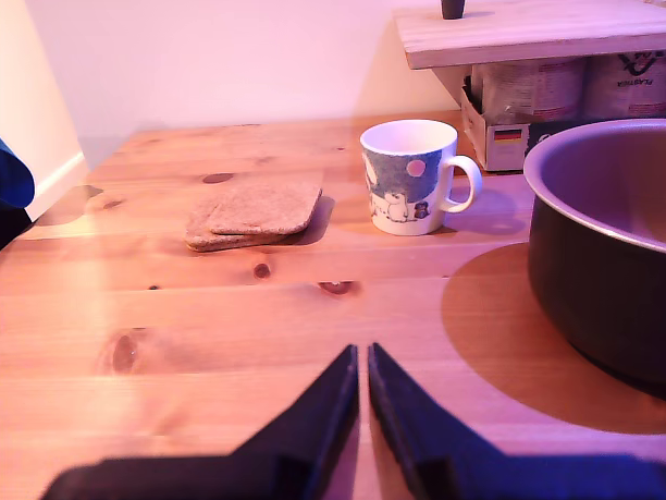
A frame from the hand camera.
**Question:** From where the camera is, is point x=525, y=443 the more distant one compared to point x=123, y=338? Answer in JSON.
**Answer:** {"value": false}

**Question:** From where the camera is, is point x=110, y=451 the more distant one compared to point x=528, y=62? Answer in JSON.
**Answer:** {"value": false}

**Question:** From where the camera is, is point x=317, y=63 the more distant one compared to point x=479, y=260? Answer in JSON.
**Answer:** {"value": true}

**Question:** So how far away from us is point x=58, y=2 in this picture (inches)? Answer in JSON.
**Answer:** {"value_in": 27.9}

